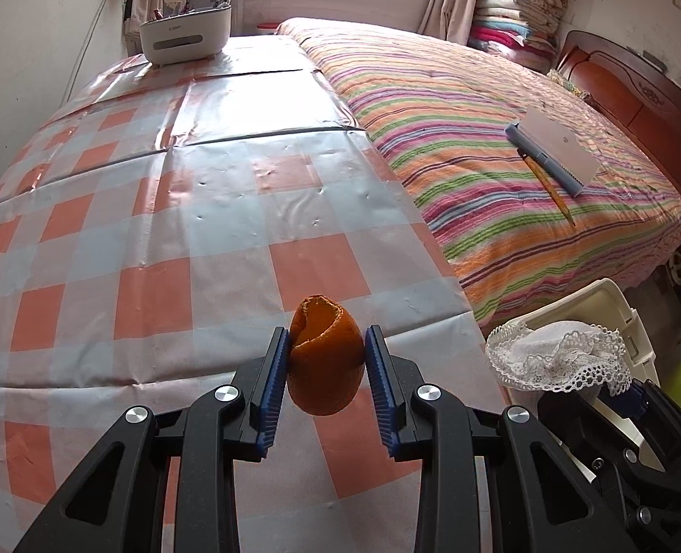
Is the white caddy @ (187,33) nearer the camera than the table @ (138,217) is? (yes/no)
no

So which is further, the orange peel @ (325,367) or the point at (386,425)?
the orange peel @ (325,367)

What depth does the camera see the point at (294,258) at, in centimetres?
20.3 centimetres

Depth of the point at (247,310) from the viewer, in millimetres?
176 millimetres

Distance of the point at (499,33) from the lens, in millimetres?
1545 millimetres

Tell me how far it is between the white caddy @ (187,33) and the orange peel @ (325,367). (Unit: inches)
26.7 inches

